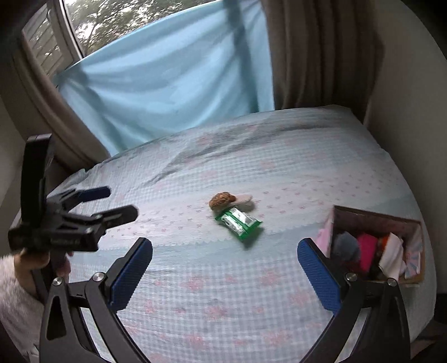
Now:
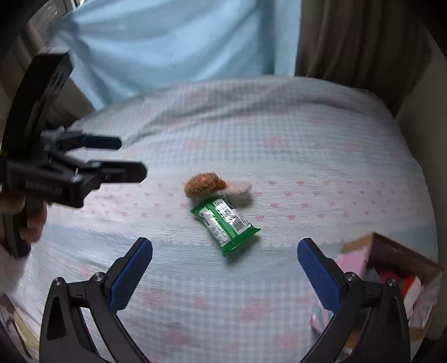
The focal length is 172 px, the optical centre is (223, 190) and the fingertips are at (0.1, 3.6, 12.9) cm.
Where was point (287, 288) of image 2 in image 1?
[289, 258]
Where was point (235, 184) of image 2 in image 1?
[242, 197]
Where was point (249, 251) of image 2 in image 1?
[258, 237]
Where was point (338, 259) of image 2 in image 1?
[320, 233]
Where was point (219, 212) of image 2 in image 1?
[235, 215]
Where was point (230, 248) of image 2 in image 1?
[245, 236]
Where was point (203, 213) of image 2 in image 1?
[224, 218]
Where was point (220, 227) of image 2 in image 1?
[237, 224]
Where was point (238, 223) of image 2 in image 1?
[248, 220]
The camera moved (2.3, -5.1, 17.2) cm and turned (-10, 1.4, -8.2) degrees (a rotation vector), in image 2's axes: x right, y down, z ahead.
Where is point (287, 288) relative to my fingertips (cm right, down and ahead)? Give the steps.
Match in image 1: (289, 258)
Lens distortion: too large to triangulate
Depth by eye ≈ 25.7 cm
Right of the camera ≈ 11.6 cm
Down from the camera ≈ 17.6 cm
Offset = (right, down, depth) - fingertips = (11.6, 17.6, 25.7) - (0.1, 3.6, 12.9) = (11.5, 14.0, 12.8) cm
Between the fingers? no
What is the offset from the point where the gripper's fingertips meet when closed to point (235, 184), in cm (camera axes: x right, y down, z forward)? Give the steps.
Match in image 1: (242, 197)
Lens distortion: small
With the camera's turn undone = (242, 197) rotated by (10, -1.4, 8.2) degrees = (239, 169)
Parallax in y = 169 - 184 = -15 px
Pixels from centre = 169 - 190 = -21 px
Depth = (focal length × move down - pixels from centre × move ahead) / parallax = (172 × (-5.1) - (-21) × 17.2) / (-15) = (-877.2 - (-361.2)) / (-15) = -516 / (-15) = 34.4 cm
Right of the camera = (x - centre x) × depth / focal length = (235 - 223) × 34.4 / 172 = 2.4 cm
Down from the camera = (y - centre y) × depth / focal length = (184 - 190) × 34.4 / 172 = -1.2 cm
Offset = (right, down, depth) - fingertips = (2.4, -1.2, 34.4) - (0.1, 3.6, 12.9) = (2.3, -4.8, 21.5) cm
Between the fingers? no
